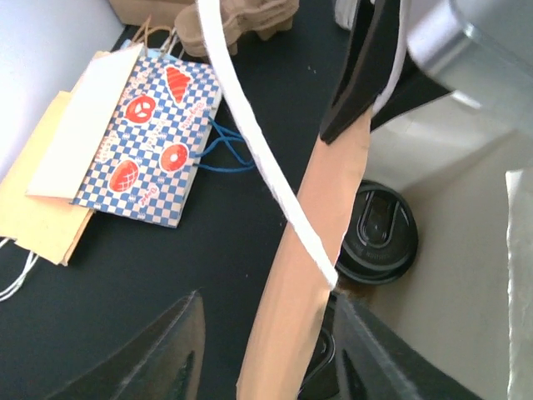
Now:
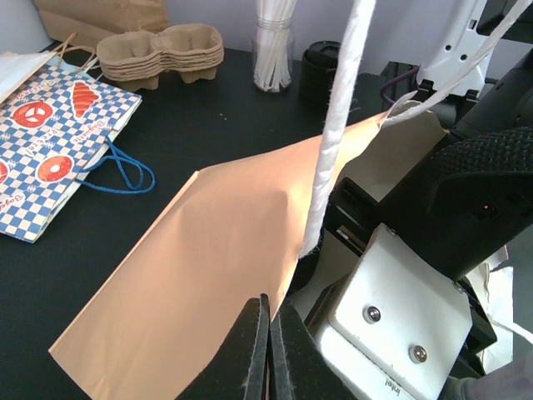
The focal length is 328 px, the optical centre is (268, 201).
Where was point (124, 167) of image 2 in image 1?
[233, 146]
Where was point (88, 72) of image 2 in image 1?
[172, 53]
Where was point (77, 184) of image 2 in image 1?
[195, 168]
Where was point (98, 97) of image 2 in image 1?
[190, 79]
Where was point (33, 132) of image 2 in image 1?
[146, 126]
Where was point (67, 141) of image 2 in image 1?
[176, 129]
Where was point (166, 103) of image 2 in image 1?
[251, 67]
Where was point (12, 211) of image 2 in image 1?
[152, 203]
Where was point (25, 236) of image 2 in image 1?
[168, 223]
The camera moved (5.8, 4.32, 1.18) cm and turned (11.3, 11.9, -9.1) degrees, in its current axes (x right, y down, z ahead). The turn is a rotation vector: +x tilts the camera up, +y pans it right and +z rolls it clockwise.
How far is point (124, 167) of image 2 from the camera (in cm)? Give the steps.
Match in image 1: (233, 146)
Lens distortion: small
Without the rotation = (233, 146) rotated by (-11.3, -11.9, 9.1) degrees = (167, 200)
Shift in x = 167 − 124 = 43 px
Pixels from centre = 167 − 268 = -101 px
Depth = (focal length × move right − pixels from centre × move ahead) / shift = (328 × 5.8 − (-101) × 1.18) / 43 = (1902.4 − (-119.18)) / 43 = 2021.58 / 43 = 47.0 cm
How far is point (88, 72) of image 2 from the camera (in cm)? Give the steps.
Match in image 1: (172, 53)
Lens distortion: small
Without the rotation = (172, 53) rotated by (-11.3, -11.9, 9.1) degrees = (123, 99)
Shift in x = 123 − 88 = 35 px
Pixels from centre = 123 − 268 = -145 px
Depth = (focal length × move right − pixels from centre × move ahead) / shift = (328 × 5.8 − (-145) × 1.18) / 35 = (1902.4 − (-171.1)) / 35 = 2073.5 / 35 = 59.2 cm
